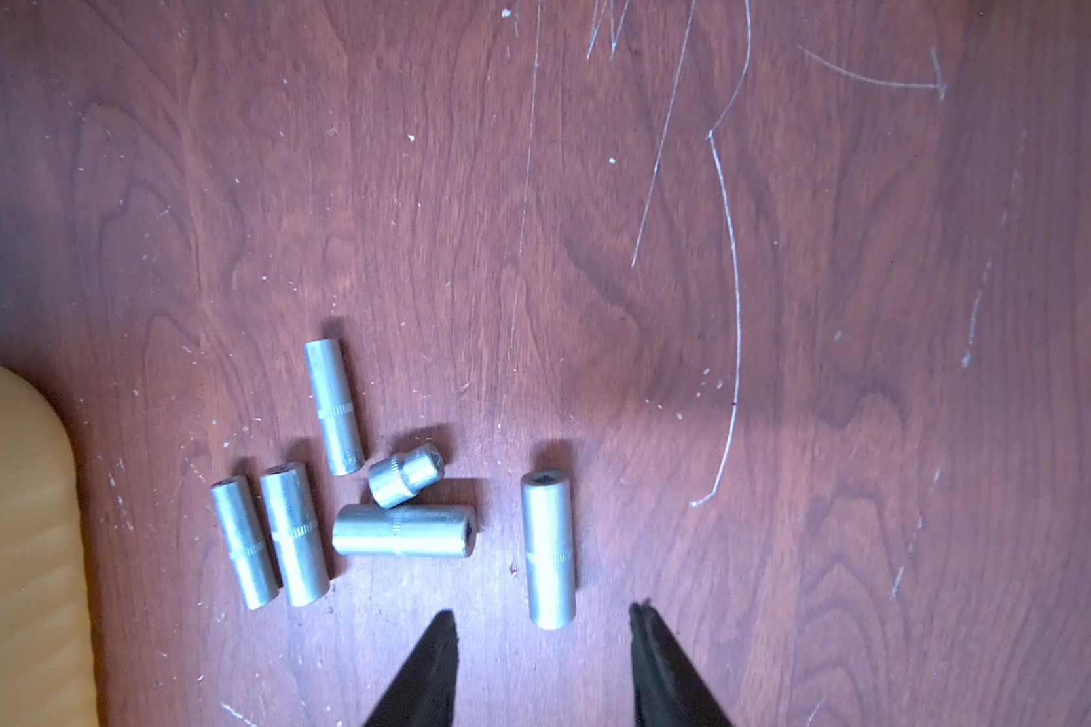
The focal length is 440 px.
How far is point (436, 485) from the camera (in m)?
0.161
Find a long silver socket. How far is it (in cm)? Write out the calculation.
Pixel: (285, 481)
Endpoints: (280, 465), (311, 602)
Apparent span = sqrt((311 - 280)^2 + (602 - 465)^2) = 140 px
Physical span ≈ 4.8 cm
Depth = focal length * physical span / apparent span = 440 * 4.8 / 140 = 15.1 cm
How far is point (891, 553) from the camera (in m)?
0.144
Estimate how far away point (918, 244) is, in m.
0.131
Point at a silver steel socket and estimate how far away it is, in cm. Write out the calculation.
Pixel: (232, 498)
Endpoints: (226, 479), (264, 604)
Apparent span = sqrt((264 - 226)^2 + (604 - 479)^2) = 131 px
Physical span ≈ 4.7 cm
Depth = focal length * physical span / apparent span = 440 * 4.7 / 131 = 15.8 cm
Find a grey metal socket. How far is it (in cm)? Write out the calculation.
Pixel: (416, 530)
Endpoints: (333, 529), (476, 532)
Apparent span = sqrt((476 - 333)^2 + (532 - 529)^2) = 143 px
Physical span ≈ 4.9 cm
Depth = focal length * physical span / apparent span = 440 * 4.9 / 143 = 15.1 cm
